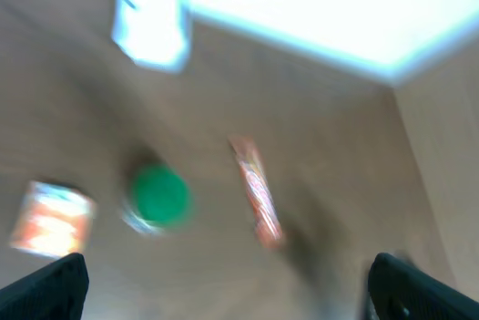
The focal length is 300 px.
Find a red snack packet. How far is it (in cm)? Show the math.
Position in the image: (270, 232)
Opposite edges: (240, 136), (273, 247)
Span in the image = sqrt((273 - 240)^2 + (247 - 136)^2) = 116 px
True span ≈ 20.7 cm
Distance = focal length * true span / span in the image = 300 * 20.7 / 116 = 53.5 cm
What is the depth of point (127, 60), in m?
0.481
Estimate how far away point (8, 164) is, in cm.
35.1
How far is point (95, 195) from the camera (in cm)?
39.0
